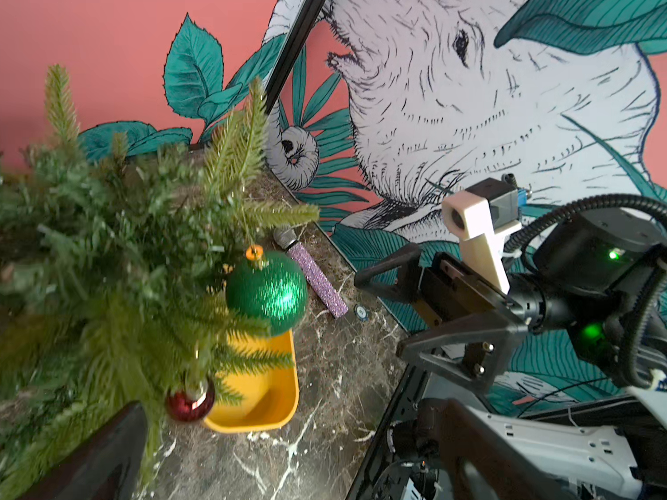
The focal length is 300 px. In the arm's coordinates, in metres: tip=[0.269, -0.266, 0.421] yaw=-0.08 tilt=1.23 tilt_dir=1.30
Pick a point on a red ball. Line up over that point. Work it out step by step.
Red ball: at (188, 406)
Going straight down, the gripper lands at: (136, 495)
Offset right in the picture ≈ -0.017 m (measured parallel to the ground, though from here the point appears right of the landing spot)
Offset up in the picture ≈ 0.022 m
Picture right, in the arm's axes = (cos(yaw), sin(yaw)) = (cos(-0.08), sin(-0.08)) = (0.997, -0.080)
Picture up, in the arm's axes = (-sin(yaw), cos(yaw)) = (0.080, 0.997)
Move = offset right × picture right + offset up × picture up = -0.017 × (0.997, -0.080) + 0.022 × (0.080, 0.997) = (-0.015, 0.023) m
New position = tip + move = (0.269, -0.266) + (-0.015, 0.023) = (0.254, -0.243) m
Length of the move = √((-0.015)² + 0.023²) = 0.027 m
Lined up before moving (within 0.02 m)? 0.027 ≥ 0.02, so no
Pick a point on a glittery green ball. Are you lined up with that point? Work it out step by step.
Glittery green ball: at (267, 293)
Going straight down, the gripper lands at: (136, 495)
Offset right in the picture ≈ 0.014 m
Offset up in the picture ≈ 0.079 m
Picture right, in the arm's axes = (cos(yaw), sin(yaw)) = (cos(-0.08), sin(-0.08)) = (0.997, -0.080)
Picture up, in the arm's axes = (-sin(yaw), cos(yaw)) = (0.080, 0.997)
Move = offset right × picture right + offset up × picture up = 0.014 × (0.997, -0.080) + 0.079 × (0.080, 0.997) = (0.020, 0.078) m
New position = tip + move = (0.269, -0.266) + (0.020, 0.078) = (0.289, -0.188) m
Length of the move = √(0.020² + 0.078²) = 0.081 m
Lined up (within 0.02 m)? 0.081 ≥ 0.02, so no
